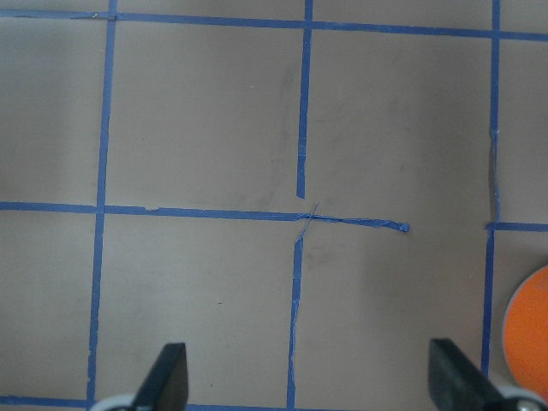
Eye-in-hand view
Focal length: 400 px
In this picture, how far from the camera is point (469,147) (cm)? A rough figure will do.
Looking through the camera, point (469,147) is about 49 cm away.
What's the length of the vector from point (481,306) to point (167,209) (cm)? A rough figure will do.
Measured in 3D, the distance from point (481,306) to point (167,209) is 40 cm.
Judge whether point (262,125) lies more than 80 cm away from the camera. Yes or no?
no
